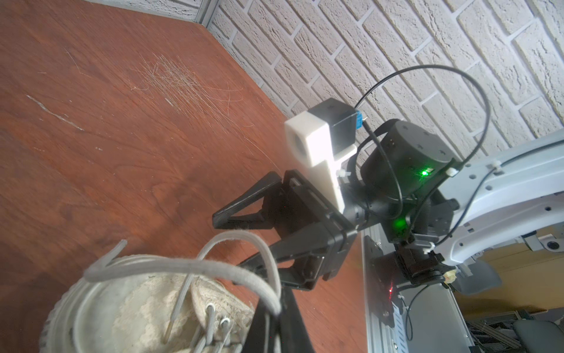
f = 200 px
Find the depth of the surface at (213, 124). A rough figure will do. roughly 37 centimetres
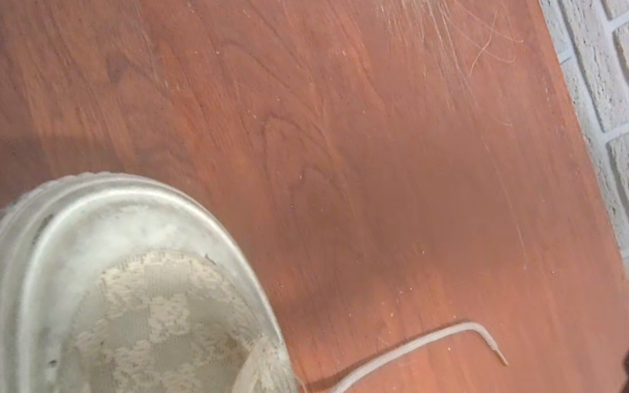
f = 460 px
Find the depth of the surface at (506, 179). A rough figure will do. roughly 40 centimetres
